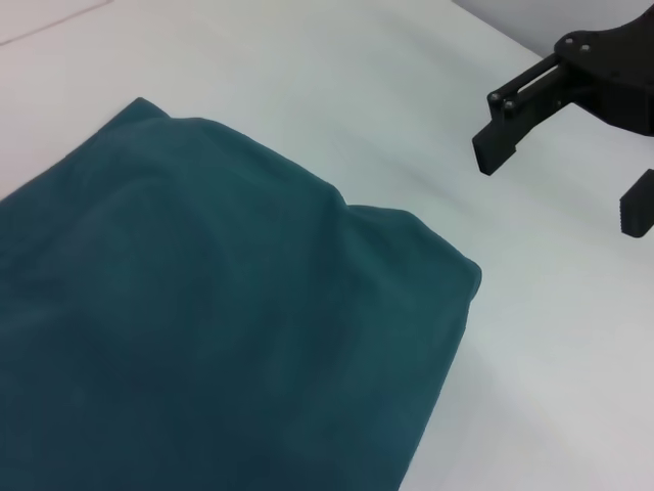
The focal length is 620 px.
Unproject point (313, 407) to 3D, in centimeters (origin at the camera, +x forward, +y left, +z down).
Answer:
(29.6, 0.3, 7.5)

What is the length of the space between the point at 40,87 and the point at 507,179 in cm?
34.7

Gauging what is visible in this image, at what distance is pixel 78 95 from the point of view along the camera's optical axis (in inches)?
15.45

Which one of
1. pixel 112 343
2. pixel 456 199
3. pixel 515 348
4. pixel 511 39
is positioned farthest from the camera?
pixel 511 39

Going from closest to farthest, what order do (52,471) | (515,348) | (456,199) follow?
1. (52,471)
2. (515,348)
3. (456,199)

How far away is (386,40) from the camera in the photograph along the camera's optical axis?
22.91 inches

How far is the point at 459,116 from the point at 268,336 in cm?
31.1

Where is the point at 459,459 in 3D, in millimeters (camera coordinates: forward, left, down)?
(324, -72, 109)

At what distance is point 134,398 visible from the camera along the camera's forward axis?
282 mm

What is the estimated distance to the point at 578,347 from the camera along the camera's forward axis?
409 mm

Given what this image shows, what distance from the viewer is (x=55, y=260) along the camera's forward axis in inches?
12.27

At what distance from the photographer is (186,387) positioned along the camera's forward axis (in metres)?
0.29

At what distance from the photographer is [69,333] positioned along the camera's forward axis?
0.29m

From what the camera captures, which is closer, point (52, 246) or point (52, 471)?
point (52, 471)

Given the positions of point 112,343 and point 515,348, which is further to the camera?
point 515,348

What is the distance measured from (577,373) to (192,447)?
247 millimetres

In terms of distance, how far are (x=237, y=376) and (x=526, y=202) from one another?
0.30 m

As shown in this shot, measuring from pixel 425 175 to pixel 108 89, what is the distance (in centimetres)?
23.0

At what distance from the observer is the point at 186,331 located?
0.31 m

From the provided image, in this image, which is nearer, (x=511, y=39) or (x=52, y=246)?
(x=52, y=246)

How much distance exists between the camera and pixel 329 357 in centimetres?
31.2

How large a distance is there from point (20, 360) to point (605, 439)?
318 mm

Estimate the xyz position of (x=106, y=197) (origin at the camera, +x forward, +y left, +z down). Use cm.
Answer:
(34.6, 11.8, -2.9)
